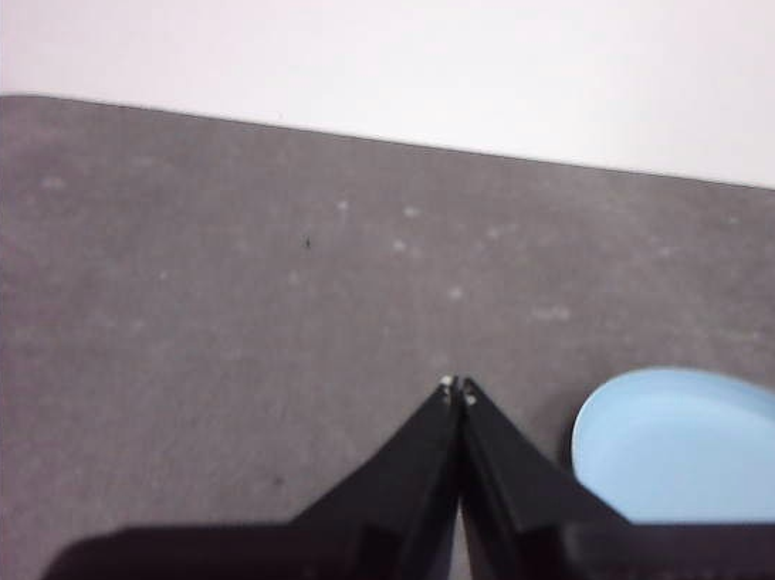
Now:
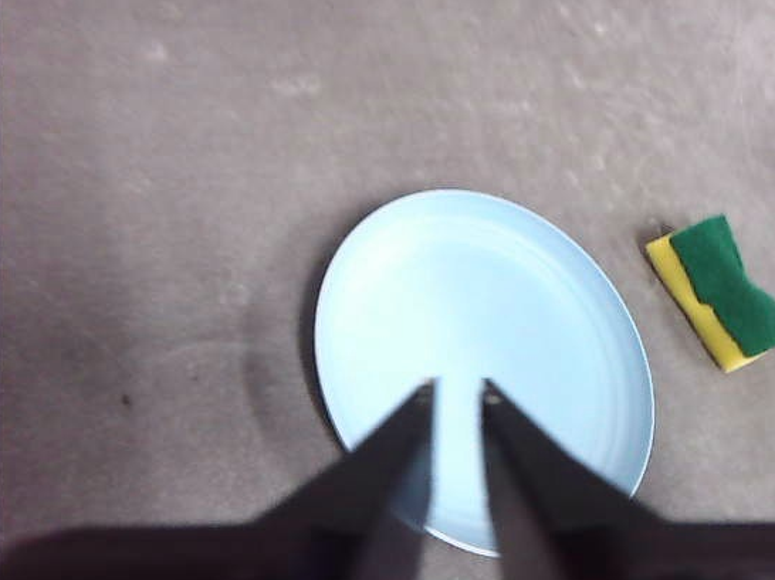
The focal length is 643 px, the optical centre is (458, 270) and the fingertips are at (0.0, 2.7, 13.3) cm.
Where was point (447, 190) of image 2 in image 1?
[682, 369]
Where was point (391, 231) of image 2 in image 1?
[632, 402]
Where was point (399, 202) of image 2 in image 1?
[637, 373]
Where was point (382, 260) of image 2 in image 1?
[626, 421]
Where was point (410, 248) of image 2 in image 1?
[652, 418]
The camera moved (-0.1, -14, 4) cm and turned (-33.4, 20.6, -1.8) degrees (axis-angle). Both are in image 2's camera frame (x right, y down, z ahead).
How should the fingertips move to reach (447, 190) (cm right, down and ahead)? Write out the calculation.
In image 1: (682, 369)
Lens distortion: small
Corrected for the turn = (682, 369) rotated by (33.4, -20.6, 1.8) degrees = (447, -20)
Parallax in y = -20 - 190 = -210 px
Pixels from centre = -20 - 270 = -290 px
Depth = (focal length · move down - pixels from centre · move ahead) / parallax = (643 · (-14) - (-290) · 4) / (-210) = (-9002 - (-1160)) / (-210) = -7842 / (-210) = 37.3 cm
Right of the camera = (x - centre x) · depth / focal length = (447 - 458) · 37.3 / 643 = -0.6 cm
Down from the camera = (y - centre y) · depth / focal length = (190 - 270) · 37.3 / 643 = -4.6 cm
From the fingertips = (right, down, depth) - fingertips = (-0.6, -4.6, 37.3) - (0.0, 2.7, 13.3) = (-0.6, -7.3, 24.0) cm
Between the fingers? no
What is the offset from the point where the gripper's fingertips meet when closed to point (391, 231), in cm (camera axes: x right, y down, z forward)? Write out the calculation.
In image 1: (632, 402)
Lens distortion: small
Corrected for the turn = (632, 402) rotated by (33.4, -20.6, 1.8) degrees = (395, 12)
Parallax in y = 12 - 231 = -219 px
Pixels from centre = 12 - 270 = -258 px
Depth = (focal length · move down - pixels from centre · move ahead) / parallax = (643 · (-14) - (-258) · 4) / (-219) = (-9002 - (-1032)) / (-219) = -7970 / (-219) = 36.4 cm
Right of the camera = (x - centre x) · depth / focal length = (391 - 458) · 36.4 / 643 = -3.8 cm
Down from the camera = (y - centre y) · depth / focal length = (231 - 270) · 36.4 / 643 = -2.2 cm
From the fingertips = (right, down, depth) - fingertips = (-3.8, -2.2, 36.4) - (0.0, 2.7, 13.3) = (-3.8, -4.9, 23.1) cm
Between the fingers? no
